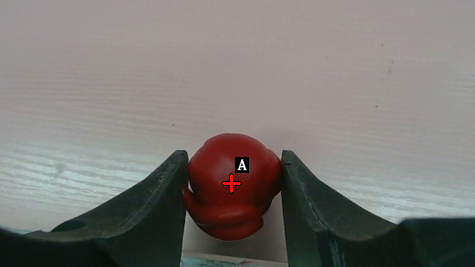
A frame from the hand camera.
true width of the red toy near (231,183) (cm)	3
